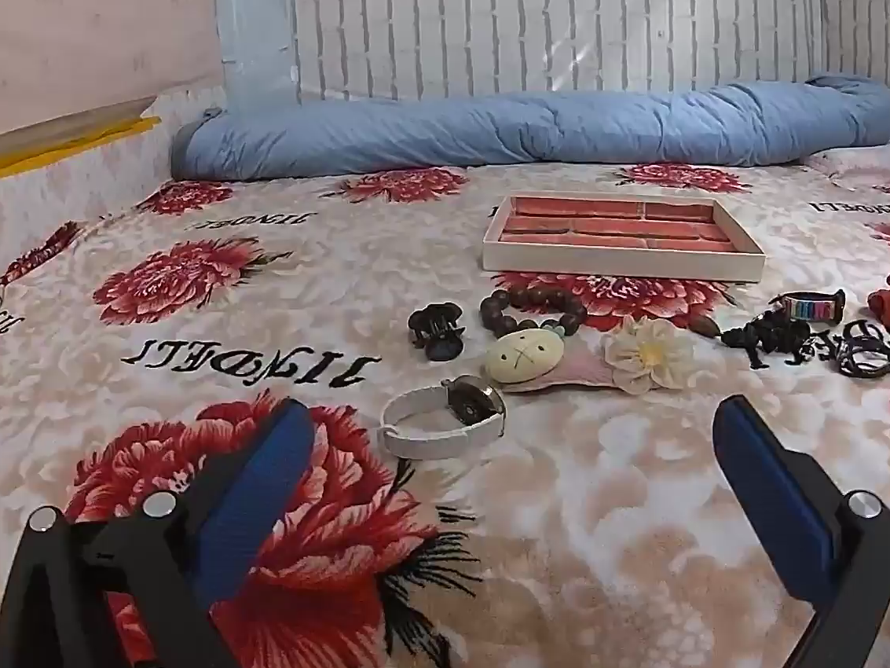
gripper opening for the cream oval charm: 0.04 metres
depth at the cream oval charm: 0.34 metres
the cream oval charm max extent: 0.06 metres
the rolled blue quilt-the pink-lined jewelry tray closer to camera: The pink-lined jewelry tray
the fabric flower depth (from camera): 0.35 metres
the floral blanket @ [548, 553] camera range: 0.21 metres
